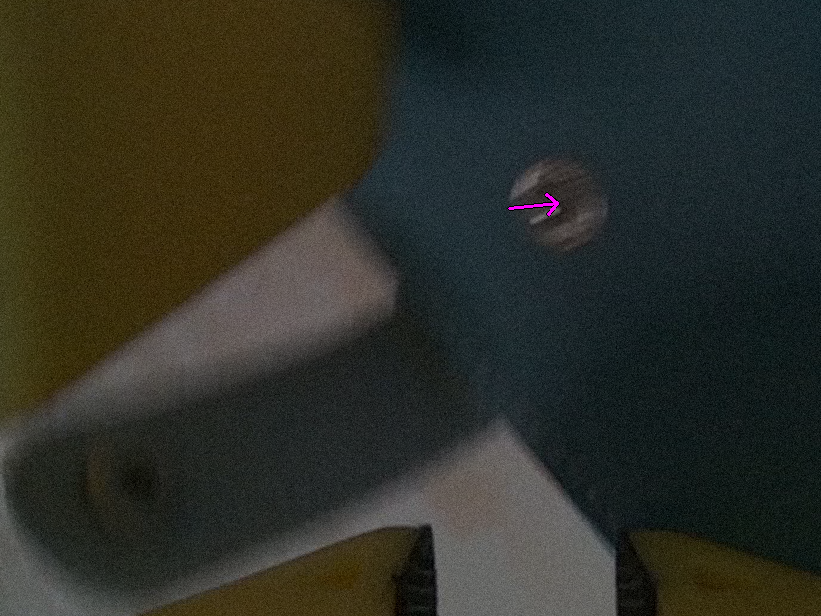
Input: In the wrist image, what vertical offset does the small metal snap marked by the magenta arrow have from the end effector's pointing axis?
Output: up by 3.4 centimeters
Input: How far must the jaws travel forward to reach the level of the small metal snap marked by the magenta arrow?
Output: 1.4 centimeters
